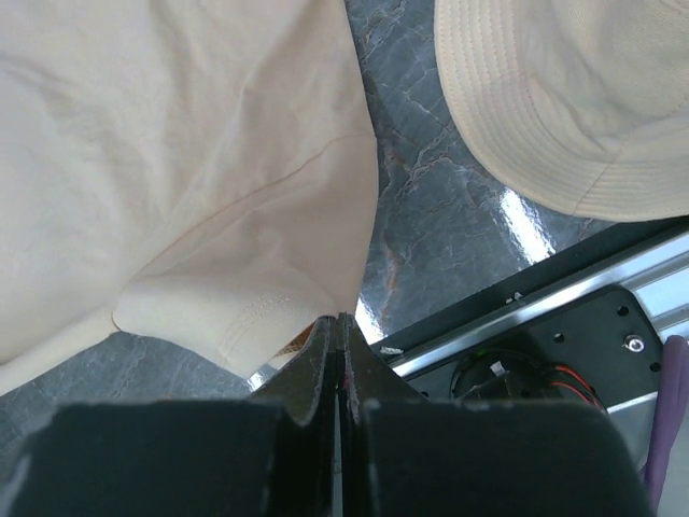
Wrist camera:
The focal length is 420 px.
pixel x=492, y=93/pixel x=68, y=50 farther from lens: Pixel x=68, y=50
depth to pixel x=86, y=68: 34.7 centimetres
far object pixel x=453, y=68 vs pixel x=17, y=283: Pixel x=17, y=283
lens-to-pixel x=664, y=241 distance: 25.0 centimetres
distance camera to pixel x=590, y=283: 26.4 centimetres
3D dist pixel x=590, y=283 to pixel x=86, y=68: 41.8 centimetres
